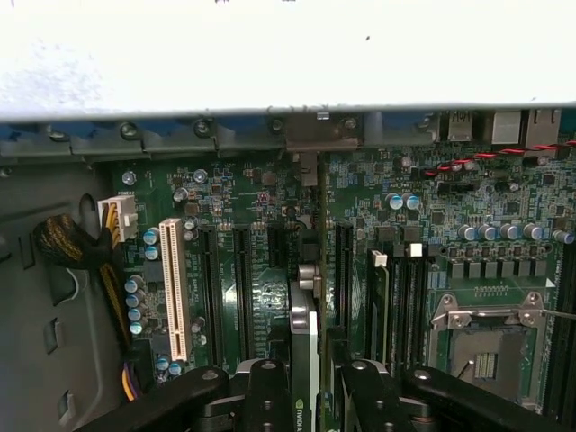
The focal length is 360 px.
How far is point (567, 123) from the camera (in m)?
0.196
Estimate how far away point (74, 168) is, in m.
0.180
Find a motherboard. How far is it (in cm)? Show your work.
Location: (423, 245)
Opposite edges: (125, 287), (566, 252)
Span in the image = √((566 - 125)² + (287 - 252)²) = 442 px
True span ≈ 27.5 cm
Depth = focal length × true span / span in the image = 360 × 27.5 / 442 = 22.4 cm
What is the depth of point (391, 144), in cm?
10.2
